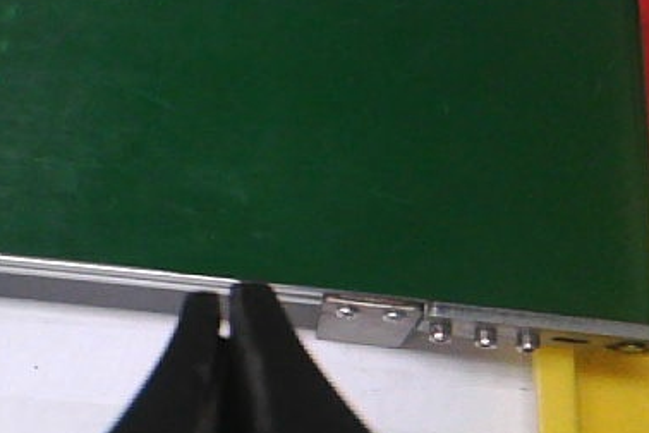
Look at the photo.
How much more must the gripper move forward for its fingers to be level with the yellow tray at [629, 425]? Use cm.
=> Close to 16.5 centimeters.
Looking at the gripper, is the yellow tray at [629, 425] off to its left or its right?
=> Pretty sure it's right.
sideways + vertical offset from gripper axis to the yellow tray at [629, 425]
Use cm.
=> Move 14.8 centimeters to the right and 14.9 centimeters down.
